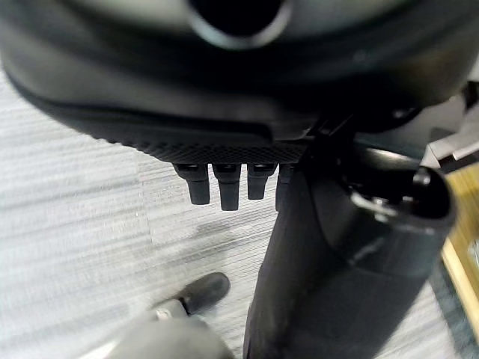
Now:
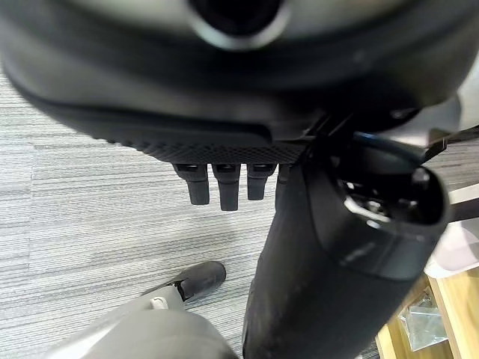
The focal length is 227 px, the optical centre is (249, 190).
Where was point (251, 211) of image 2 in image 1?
hidden
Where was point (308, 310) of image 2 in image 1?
on the gripper
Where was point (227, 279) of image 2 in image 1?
hidden
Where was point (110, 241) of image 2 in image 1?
[194, 214]
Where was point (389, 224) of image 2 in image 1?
on the gripper
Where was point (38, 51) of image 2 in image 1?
on the gripper
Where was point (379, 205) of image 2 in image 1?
on the gripper
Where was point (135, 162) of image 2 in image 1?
hidden
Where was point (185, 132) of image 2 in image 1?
on the gripper
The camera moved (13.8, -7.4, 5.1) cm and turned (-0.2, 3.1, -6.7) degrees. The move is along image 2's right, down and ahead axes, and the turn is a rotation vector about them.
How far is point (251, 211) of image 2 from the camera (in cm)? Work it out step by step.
Match in image 1: hidden, so can't triangulate
Depth ~ 59.5 cm
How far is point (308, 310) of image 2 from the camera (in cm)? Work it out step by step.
Match in image 1: it moves with the camera, so can't triangulate
Depth ~ 6.7 cm
